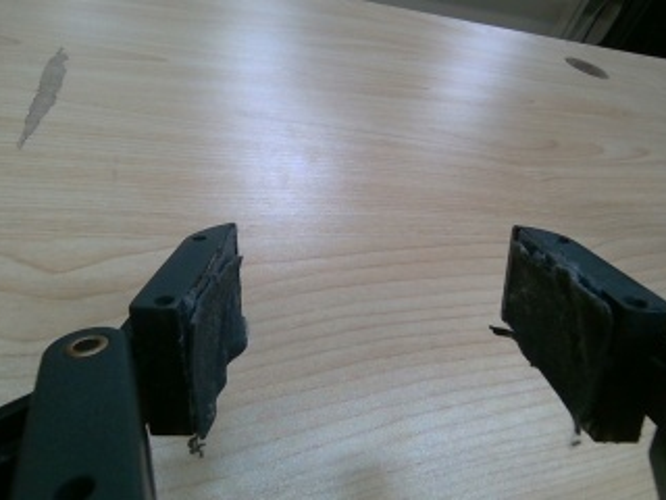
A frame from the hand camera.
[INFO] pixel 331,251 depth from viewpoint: 18 cm
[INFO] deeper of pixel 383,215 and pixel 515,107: pixel 515,107
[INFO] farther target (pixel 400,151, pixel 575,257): pixel 400,151
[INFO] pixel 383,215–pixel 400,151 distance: 6 cm
